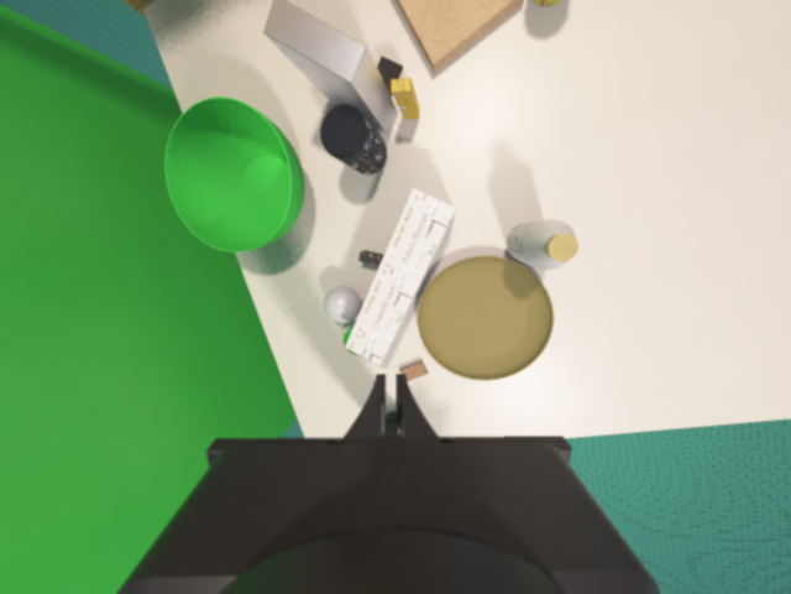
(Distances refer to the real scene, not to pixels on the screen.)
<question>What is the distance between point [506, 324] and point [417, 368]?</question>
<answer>~18.3 centimetres</answer>
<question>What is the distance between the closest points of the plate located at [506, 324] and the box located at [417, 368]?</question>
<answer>~2.8 centimetres</answer>
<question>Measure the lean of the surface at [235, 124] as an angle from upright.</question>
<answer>~25 degrees</answer>
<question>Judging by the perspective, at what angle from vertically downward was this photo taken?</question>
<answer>~18 degrees</answer>
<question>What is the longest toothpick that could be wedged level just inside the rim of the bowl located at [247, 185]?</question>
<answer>~21.4 centimetres</answer>
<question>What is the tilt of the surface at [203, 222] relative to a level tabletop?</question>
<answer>~79 degrees</answer>
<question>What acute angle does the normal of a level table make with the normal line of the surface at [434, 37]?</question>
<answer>~0 degrees</answer>
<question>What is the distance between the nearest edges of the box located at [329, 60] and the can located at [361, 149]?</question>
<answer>~0.8 centimetres</answer>
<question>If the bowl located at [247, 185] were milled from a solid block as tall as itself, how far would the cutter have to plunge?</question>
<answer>~10.6 centimetres</answer>
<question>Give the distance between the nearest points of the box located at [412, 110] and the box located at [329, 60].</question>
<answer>~0.9 centimetres</answer>
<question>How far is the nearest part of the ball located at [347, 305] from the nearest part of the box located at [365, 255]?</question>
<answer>~5.2 centimetres</answer>
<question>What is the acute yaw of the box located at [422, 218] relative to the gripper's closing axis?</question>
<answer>~66 degrees</answer>
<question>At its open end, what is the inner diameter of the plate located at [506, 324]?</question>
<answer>~22.0 centimetres</answer>
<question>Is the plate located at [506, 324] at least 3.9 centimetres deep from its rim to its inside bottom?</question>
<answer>no</answer>
